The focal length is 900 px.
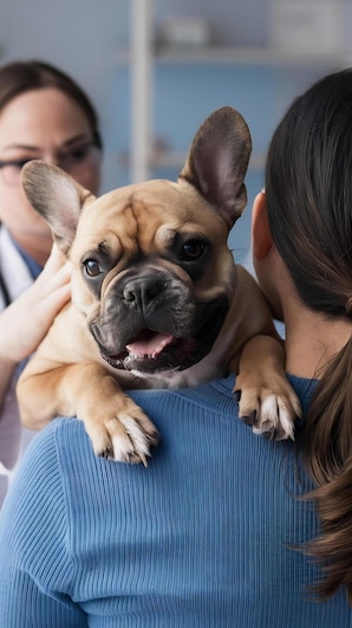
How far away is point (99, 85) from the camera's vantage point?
477cm

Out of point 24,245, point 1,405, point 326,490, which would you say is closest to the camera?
point 326,490

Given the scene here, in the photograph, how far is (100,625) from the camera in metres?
0.74

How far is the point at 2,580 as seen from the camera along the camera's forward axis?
0.75 meters

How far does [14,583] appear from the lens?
29.4 inches

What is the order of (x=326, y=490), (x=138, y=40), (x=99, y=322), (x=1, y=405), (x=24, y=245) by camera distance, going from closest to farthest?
(x=326, y=490)
(x=99, y=322)
(x=1, y=405)
(x=24, y=245)
(x=138, y=40)

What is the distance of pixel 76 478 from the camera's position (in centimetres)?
71

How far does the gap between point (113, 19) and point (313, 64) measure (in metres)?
1.10

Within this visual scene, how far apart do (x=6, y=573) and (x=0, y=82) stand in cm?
99

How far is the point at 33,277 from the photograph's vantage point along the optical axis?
146 cm

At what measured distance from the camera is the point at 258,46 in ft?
16.0

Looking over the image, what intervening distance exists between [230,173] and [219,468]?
35 centimetres

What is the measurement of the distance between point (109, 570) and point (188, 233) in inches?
13.3

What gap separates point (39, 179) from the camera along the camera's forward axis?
3.15 feet

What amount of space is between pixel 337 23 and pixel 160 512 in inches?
175

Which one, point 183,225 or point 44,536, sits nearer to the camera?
point 44,536

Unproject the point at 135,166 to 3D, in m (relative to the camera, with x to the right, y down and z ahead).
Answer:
(-0.19, -0.69, 4.18)

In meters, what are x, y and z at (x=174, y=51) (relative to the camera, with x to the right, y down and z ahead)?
(-0.01, -1.28, 4.36)

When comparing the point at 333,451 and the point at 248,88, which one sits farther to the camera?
the point at 248,88

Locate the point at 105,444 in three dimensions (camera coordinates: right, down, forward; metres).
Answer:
(-0.06, 0.10, 0.72)

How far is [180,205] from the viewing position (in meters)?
0.92

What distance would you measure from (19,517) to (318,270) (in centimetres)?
31

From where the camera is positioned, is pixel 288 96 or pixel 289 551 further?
pixel 288 96
